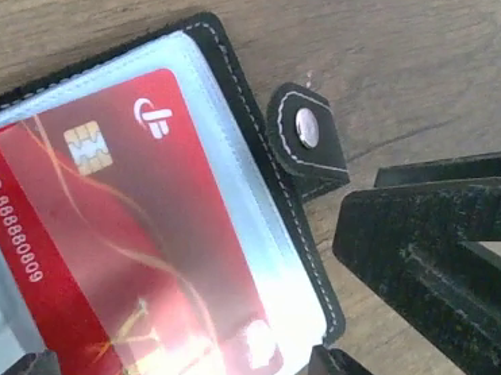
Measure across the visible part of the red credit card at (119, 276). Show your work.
True size ≈ 5.2 cm
Endpoints: (32, 316), (231, 225)
Size in pixels = √((231 - 32)² + (316 - 225)²) = 219 px
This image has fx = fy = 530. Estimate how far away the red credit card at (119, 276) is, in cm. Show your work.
Distance from the camera = focal length · true size / size in pixels = 530 · 5.2 / 219 = 12.6 cm
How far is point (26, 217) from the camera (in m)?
0.115
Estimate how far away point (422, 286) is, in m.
0.100
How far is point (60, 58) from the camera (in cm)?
13.2
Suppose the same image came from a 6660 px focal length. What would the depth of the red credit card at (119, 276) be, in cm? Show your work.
Distance from the camera = focal length · true size / size in pixels = 6660 · 5.2 / 219 = 158.1 cm
